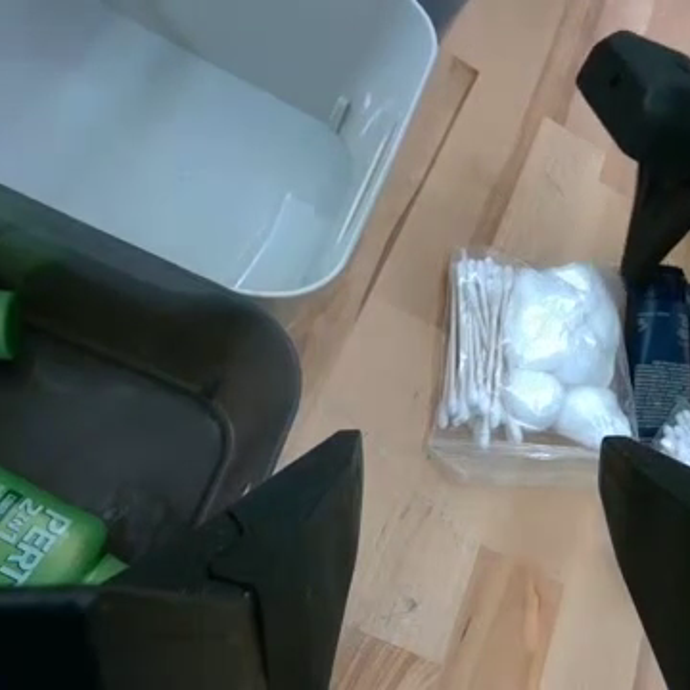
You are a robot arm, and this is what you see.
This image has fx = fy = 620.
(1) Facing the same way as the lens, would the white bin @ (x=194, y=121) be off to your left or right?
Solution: Left.
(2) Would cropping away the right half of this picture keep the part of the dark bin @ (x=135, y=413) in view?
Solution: Yes.
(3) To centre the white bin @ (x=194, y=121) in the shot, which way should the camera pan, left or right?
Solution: Left.
